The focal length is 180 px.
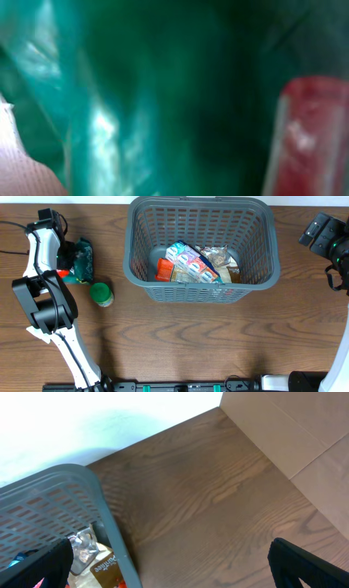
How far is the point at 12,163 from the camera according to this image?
14.0cm

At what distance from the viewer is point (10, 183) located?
14.5 centimetres

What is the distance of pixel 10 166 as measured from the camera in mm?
141

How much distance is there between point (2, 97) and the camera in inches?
5.01

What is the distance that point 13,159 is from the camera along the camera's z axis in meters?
0.139

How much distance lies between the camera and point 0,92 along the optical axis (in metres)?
0.126

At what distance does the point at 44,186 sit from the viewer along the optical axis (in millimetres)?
147

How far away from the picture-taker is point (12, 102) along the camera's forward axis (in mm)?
129
